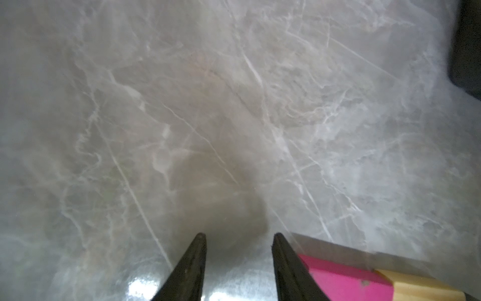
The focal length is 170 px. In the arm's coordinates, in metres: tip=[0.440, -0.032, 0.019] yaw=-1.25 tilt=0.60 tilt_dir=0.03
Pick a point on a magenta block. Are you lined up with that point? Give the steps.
Magenta block: pixel (346, 276)
Where the gripper would land, going straight down: (237, 239)
Error right in the image ≈ 0.065 m
Error up in the image ≈ -0.021 m
Image right, in the arm's axes = (cos(yaw), sin(yaw)) = (cos(-1.25), sin(-1.25)) = (0.315, -0.949)
Image up, in the arm's axes = (-sin(yaw), cos(yaw)) = (0.949, 0.315)
Move = error right × image right + error up × image up = 0.065 × (0.315, -0.949) + (-0.021) × (0.949, 0.315) = (0.001, -0.068) m
Target = tip + move = (0.440, -0.032) + (0.001, -0.068) = (0.441, -0.100) m
Length of the move = √(0.001² + (-0.068)²) = 0.068 m
Lined up (within 0.02 m)? 0.068 ≥ 0.02, so no
